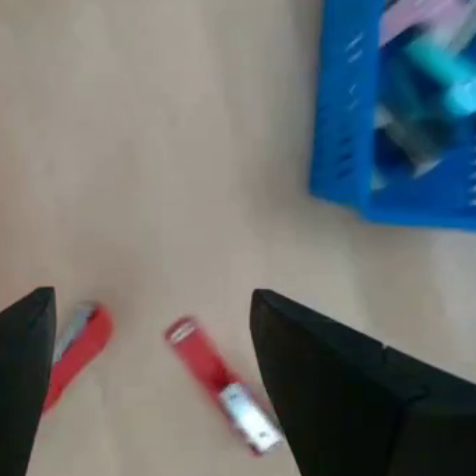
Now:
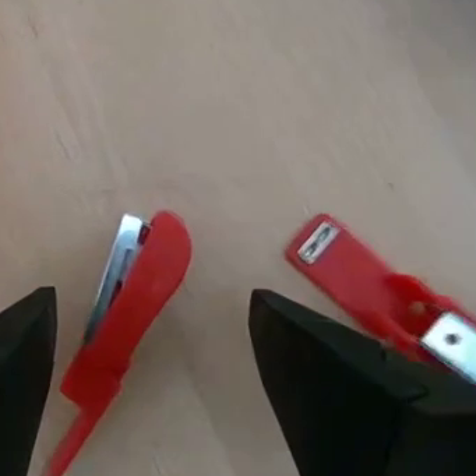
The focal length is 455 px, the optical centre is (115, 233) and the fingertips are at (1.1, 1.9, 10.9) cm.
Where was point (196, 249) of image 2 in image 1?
[117, 328]
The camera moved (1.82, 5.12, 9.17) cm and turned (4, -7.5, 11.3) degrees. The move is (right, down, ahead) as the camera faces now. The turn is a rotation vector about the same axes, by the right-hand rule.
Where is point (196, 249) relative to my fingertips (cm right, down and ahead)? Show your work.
Match in image 1: (117, 328)
Lens distortion: small
Without the rotation = (117, 328) rotated by (-4, 7.5, -11.3) degrees = (200, 355)
Disparity in y = 355 - 249 = 106 px
Pixels from centre = 355 - 233 = 122 px
Depth = (focal length · move down - pixels from centre · move ahead) / disparity = (455 · 5.12 - 122 · 9.17) / 106 = (2329.6 - 1118.74) / 106 = 1210.86 / 106 = 11.4 cm
Right of the camera = (x - centre x) · depth / focal length = (196 - 115) · 11.4 / 455 = 2.0 cm
Down from the camera = (y - centre y) · depth / focal length = (249 - 233) · 11.4 / 455 = 0.4 cm
Offset = (right, down, depth) - fingertips = (2.0, 0.4, 11.4) - (1.1, 1.9, 10.9) = (0.9, -1.5, 0.5) cm
If I closed now, would that point be between the fingertips? maybe
